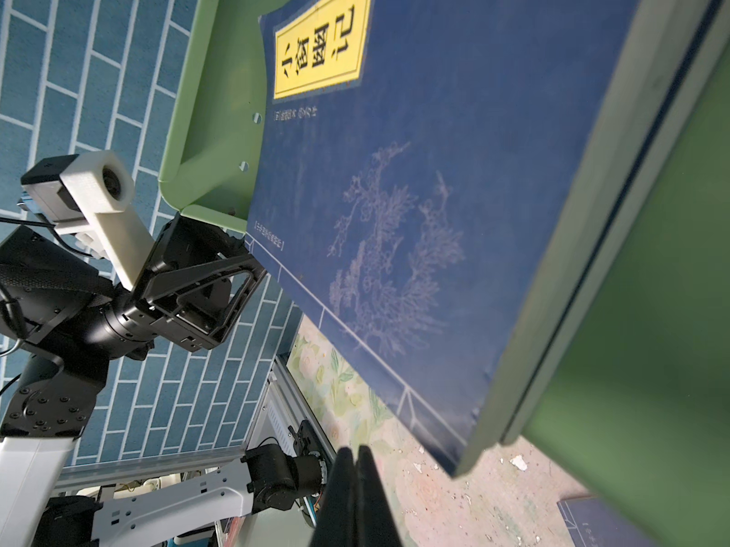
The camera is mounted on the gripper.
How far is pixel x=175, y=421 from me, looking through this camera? 71 centimetres
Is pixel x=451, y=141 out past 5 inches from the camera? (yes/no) no
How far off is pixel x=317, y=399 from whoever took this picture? 63 centimetres
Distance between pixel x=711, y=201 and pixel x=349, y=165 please 9 centimetres
